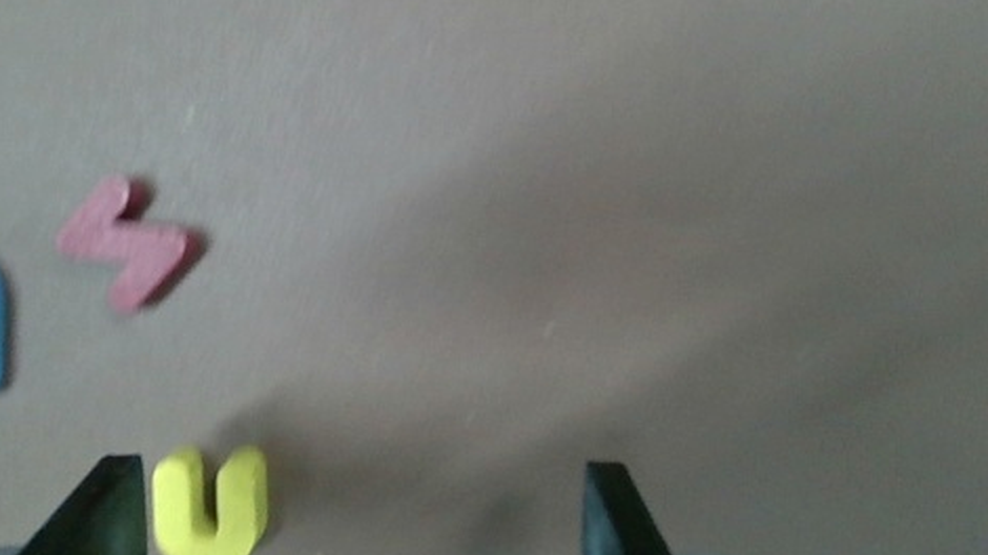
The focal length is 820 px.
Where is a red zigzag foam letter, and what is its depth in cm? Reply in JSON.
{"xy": [154, 253], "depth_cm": 17.5}
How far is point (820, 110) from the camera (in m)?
0.169
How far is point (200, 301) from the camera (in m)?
0.182
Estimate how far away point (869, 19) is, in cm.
16.7
